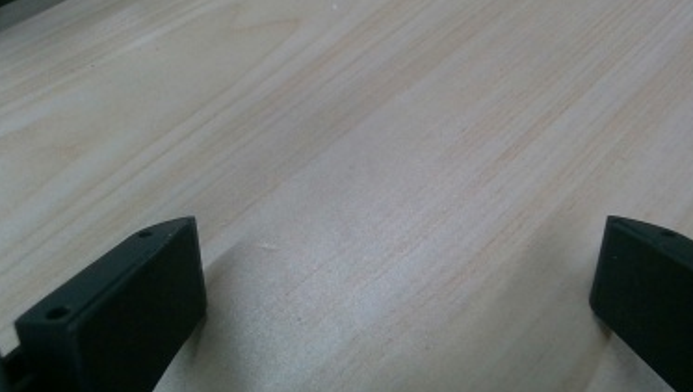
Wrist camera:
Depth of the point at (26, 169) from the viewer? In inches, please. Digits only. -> 3.7
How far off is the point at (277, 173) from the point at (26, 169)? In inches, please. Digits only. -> 2.3
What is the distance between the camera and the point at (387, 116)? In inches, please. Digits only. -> 4.0
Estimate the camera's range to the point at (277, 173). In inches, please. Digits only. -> 3.7
